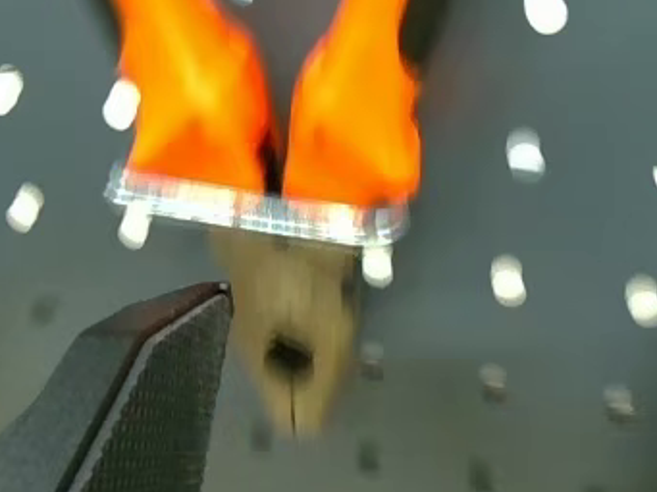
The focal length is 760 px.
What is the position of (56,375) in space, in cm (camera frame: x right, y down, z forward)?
(-2.5, 1.2, 7.5)

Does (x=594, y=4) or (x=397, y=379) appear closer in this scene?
(x=594, y=4)

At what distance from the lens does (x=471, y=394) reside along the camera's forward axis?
139mm

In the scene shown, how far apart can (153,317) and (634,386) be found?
0.287ft

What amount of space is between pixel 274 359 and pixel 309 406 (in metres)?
0.014

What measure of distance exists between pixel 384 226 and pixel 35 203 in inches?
2.57

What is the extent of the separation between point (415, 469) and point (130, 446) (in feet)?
0.300

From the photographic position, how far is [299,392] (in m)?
0.142

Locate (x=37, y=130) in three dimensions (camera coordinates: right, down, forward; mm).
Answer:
(-49, -20, 134)

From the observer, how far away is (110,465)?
6.7 cm

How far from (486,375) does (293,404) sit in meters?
0.036

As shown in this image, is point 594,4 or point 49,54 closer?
point 594,4

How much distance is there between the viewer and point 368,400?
0.146 meters

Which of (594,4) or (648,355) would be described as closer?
(594,4)

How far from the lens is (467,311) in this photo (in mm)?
132

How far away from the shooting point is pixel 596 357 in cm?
12.9

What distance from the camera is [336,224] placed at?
11.4cm

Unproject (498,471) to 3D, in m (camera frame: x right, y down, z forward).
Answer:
(0.033, 0.044, 0.146)

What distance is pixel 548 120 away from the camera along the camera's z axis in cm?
11.5

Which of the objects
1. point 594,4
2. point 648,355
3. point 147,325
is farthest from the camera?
point 648,355

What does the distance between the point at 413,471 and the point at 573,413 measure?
35 mm

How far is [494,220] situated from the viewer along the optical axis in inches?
4.87

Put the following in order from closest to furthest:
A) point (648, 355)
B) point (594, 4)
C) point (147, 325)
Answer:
point (147, 325) < point (594, 4) < point (648, 355)
